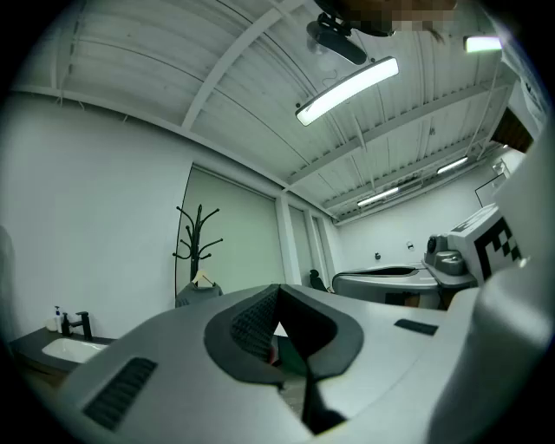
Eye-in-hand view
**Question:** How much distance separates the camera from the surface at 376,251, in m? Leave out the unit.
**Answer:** 3.63

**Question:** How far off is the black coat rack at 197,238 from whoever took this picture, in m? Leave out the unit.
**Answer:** 0.81

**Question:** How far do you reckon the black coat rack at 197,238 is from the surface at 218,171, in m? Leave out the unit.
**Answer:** 1.21

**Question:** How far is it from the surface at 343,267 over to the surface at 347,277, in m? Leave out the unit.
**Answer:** 4.52

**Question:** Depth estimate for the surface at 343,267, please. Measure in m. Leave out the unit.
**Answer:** 3.86

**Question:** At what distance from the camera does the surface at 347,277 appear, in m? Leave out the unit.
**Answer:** 0.11

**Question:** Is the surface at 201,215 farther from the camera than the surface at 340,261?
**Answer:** no

